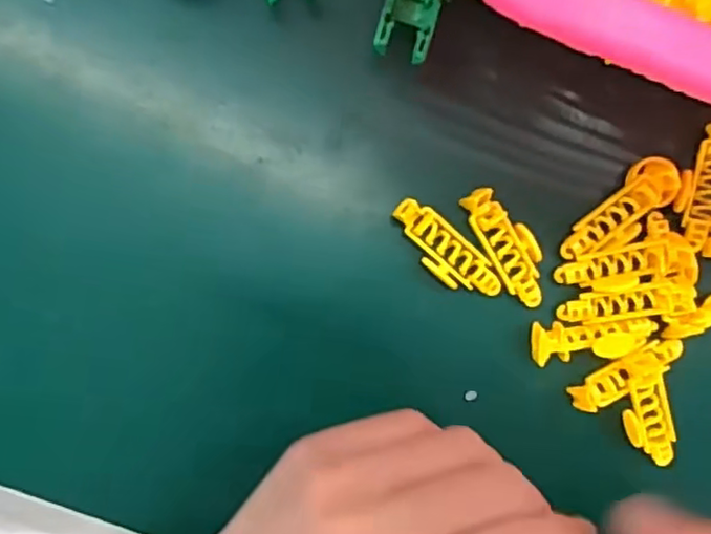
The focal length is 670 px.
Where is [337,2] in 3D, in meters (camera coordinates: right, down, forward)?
(-0.006, -0.097, 0.256)

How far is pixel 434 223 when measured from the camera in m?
0.25

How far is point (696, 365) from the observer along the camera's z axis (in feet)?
1.01

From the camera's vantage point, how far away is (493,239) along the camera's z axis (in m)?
0.25

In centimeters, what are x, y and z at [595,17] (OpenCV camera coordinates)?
(6.1, -6.2, 16.9)

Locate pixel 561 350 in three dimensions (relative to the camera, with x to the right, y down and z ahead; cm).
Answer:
(7.9, 3.3, 25.0)

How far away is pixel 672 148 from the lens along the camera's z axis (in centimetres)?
26.0

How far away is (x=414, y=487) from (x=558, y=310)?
108 mm

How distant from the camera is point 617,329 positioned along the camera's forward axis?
0.828ft

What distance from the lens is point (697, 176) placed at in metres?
0.26

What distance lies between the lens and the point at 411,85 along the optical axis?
260mm

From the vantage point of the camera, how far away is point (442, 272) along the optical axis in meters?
0.25

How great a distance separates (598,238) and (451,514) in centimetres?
13.1

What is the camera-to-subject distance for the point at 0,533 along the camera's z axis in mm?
350
